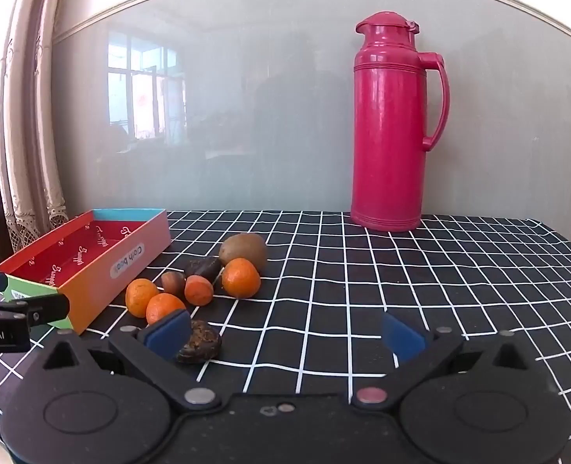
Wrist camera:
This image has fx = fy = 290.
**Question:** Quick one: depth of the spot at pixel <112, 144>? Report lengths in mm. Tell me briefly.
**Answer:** About 618 millimetres from the camera.

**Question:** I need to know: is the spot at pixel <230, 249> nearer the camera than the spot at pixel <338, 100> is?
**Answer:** yes

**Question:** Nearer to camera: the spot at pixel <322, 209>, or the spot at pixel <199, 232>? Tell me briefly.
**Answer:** Going with the spot at pixel <199, 232>.

